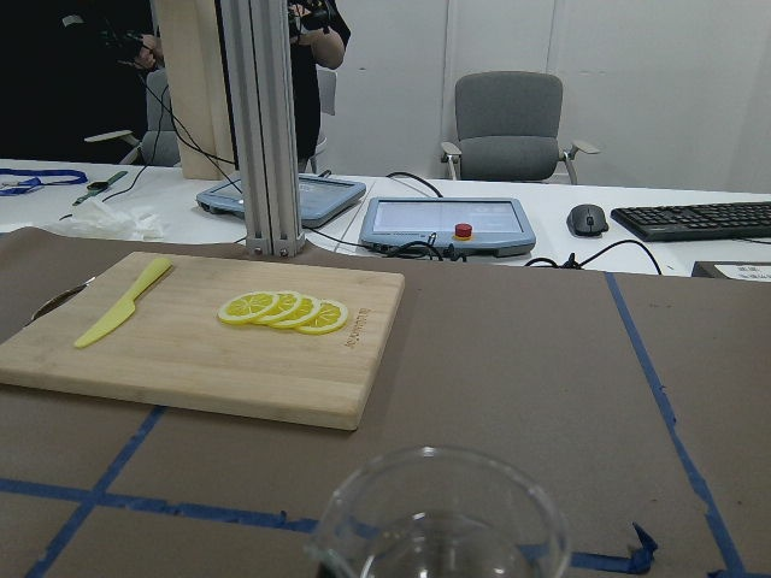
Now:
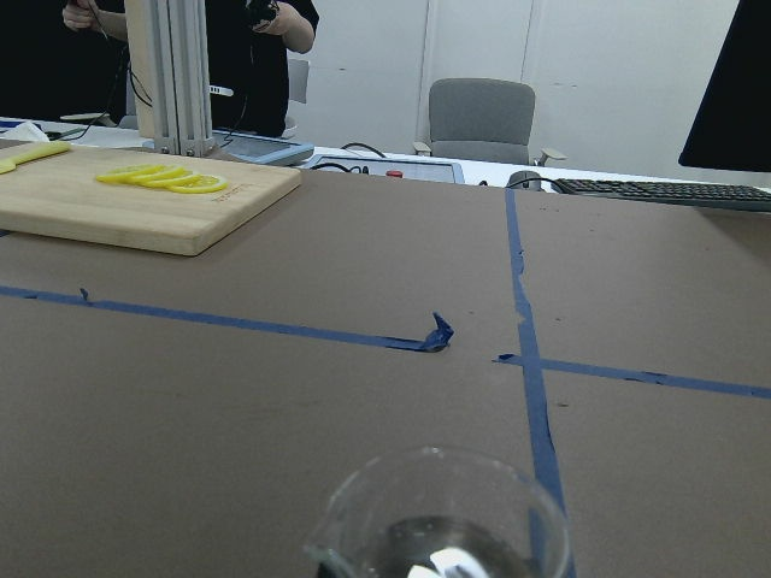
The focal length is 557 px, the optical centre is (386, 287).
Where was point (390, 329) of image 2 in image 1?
[588, 537]
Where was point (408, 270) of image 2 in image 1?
[565, 430]
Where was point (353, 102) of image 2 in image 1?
[375, 102]
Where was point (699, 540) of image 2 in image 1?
out of view
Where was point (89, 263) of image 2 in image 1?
[259, 452]
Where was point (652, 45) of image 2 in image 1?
[682, 26]
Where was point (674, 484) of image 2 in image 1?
out of view
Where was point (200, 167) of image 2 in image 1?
[308, 284]
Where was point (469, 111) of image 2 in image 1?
[496, 107]
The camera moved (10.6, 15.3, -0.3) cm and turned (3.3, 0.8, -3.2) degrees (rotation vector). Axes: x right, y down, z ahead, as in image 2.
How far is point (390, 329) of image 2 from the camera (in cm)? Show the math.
In image 1: (588, 537)
Lens distortion: small
Corrected for the turn = (588, 537) rotated by (-3.3, -0.8, 3.2) degrees = (569, 586)
Parallax in y = 586 − 329 = 257 px
Pixels from centre = 586 − 287 = 299 px
Depth = (focal length × move down − pixels from centre × move ahead) / parallax = (557 × 15.3 − 299 × (-0.3)) / 257 = (8522.1 − (-89.7)) / 257 = 8611.8 / 257 = 33.5 cm
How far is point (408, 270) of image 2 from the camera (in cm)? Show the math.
In image 1: (565, 430)
Lens distortion: small
Corrected for the turn = (565, 430) rotated by (-3.3, -0.8, 3.2) degrees = (550, 474)
Parallax in y = 474 − 270 = 204 px
Pixels from centre = 474 − 287 = 187 px
Depth = (focal length × move down − pixels from centre × move ahead) / parallax = (557 × 15.3 − 187 × (-0.3)) / 204 = (8522.1 − (-56.1)) / 204 = 8578.2 / 204 = 42.1 cm
